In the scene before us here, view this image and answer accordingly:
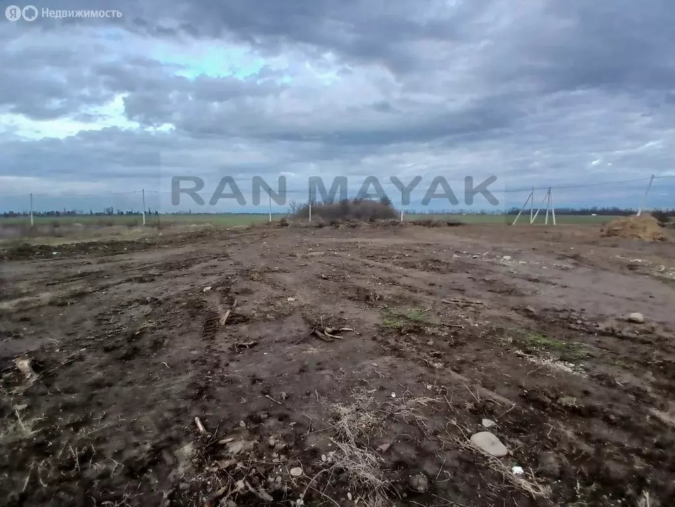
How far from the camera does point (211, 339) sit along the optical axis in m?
3.70

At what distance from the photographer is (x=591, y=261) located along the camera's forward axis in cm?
714

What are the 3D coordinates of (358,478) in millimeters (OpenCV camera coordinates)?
(112, 1174, 2035)

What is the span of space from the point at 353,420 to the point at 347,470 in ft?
1.26

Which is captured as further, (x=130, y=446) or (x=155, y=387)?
(x=155, y=387)

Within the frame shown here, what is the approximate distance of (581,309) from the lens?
4566 mm

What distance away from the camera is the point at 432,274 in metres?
6.32

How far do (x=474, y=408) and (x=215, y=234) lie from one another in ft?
41.1

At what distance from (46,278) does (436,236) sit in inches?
377

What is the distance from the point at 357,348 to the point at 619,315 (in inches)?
122

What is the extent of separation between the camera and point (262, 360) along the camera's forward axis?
3.28 metres

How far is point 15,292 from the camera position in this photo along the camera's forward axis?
17.9ft

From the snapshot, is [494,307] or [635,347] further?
[494,307]

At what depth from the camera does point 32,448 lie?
88.9 inches

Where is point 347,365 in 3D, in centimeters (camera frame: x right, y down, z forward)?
(8, 91, 317)

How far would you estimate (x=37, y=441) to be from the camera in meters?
2.31

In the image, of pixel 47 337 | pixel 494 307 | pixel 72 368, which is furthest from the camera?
pixel 494 307

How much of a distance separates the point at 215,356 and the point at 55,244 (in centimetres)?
965

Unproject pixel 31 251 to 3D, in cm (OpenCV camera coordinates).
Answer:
(-726, -5, 925)

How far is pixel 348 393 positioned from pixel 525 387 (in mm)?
1303

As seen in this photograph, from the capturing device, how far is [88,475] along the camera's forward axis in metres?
2.08

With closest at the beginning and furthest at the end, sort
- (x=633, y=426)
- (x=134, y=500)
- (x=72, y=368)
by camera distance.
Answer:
(x=134, y=500) → (x=633, y=426) → (x=72, y=368)

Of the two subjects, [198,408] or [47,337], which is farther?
[47,337]
